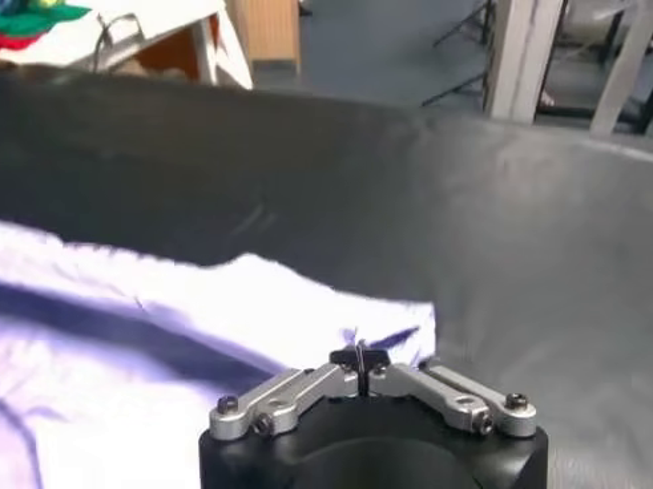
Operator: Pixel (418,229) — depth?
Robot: 388 mm.
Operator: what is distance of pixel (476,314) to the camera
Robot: 316 mm.
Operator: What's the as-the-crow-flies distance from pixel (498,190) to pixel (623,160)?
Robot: 151 mm.
